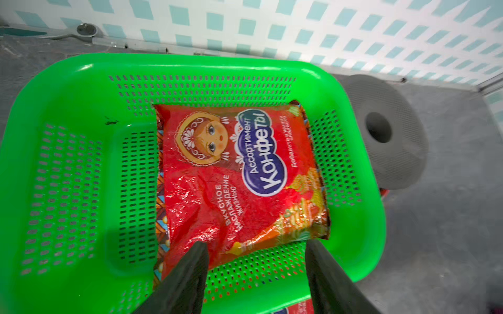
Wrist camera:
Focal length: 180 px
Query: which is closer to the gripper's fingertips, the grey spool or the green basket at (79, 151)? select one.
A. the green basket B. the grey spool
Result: A
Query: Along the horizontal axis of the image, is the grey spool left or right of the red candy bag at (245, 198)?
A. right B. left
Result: A
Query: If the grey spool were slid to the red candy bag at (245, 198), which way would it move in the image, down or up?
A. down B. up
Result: A
